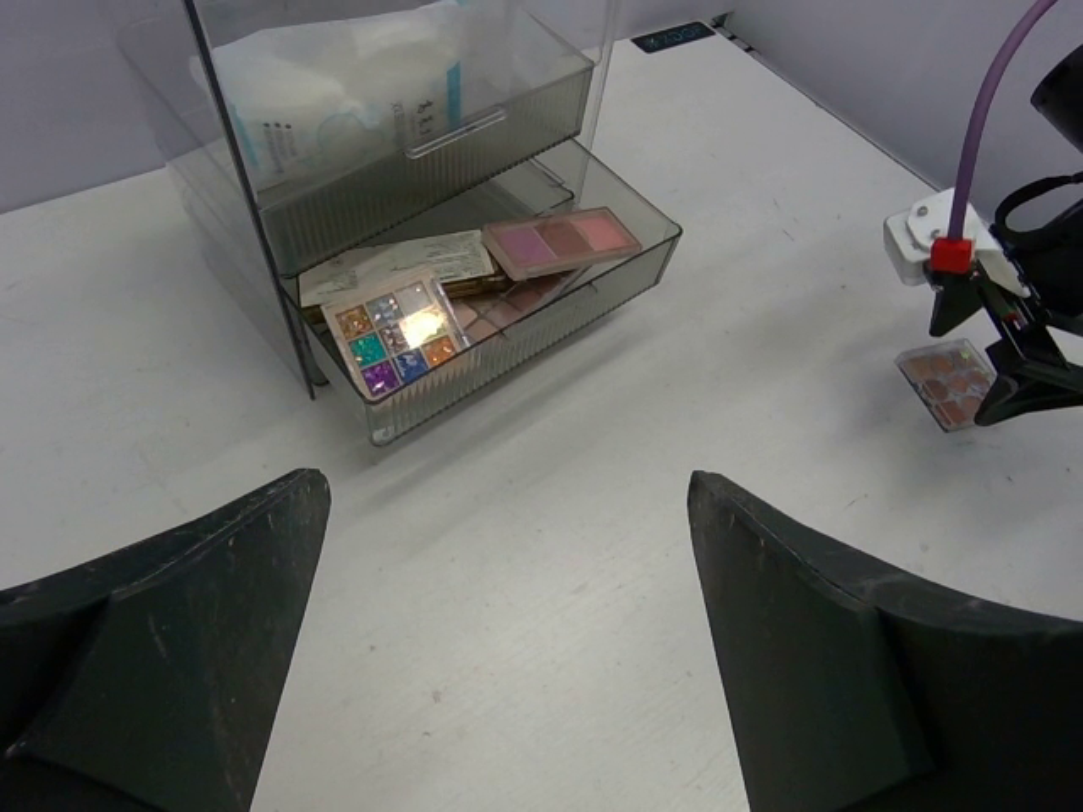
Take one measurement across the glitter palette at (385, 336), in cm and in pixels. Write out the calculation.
Physical size ≈ 6.8 cm
Edge pixels: (344, 355), (449, 308)
Apparent size = √((449 − 344)² + (355 − 308)²) = 115 px
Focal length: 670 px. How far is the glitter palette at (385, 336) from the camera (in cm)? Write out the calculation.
Depth = focal length × physical size / apparent size = 670 × 6.8 / 115 = 39.6 cm
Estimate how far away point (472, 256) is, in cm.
42.9
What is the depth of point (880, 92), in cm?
71.9
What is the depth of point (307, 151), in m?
0.340
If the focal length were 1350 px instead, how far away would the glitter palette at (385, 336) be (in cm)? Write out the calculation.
Depth = focal length × physical size / apparent size = 1350 × 6.8 / 115 = 79.8 cm
